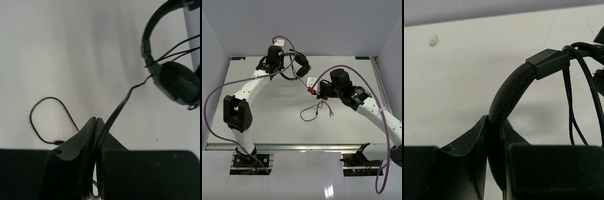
1. depth from camera for the headphones at (179, 81)
(in cm)
28 centimetres
2. Judge whether the surface at (123, 17) lies more than 27 centimetres away from the camera.
yes
3. Taking depth into account, what's the distance between the surface at (142, 3) and the headphones at (179, 81)? (in cm)
38 centimetres
4. What's the camera depth reading for the surface at (142, 98)? (in cm)
49 centimetres
5. Compare the surface at (15, 71) with the surface at (168, 135): which one is closer to the camera?
the surface at (15, 71)
6. I'd like to know which is nearer the camera: the surface at (142, 3) or the surface at (19, 62).
the surface at (19, 62)
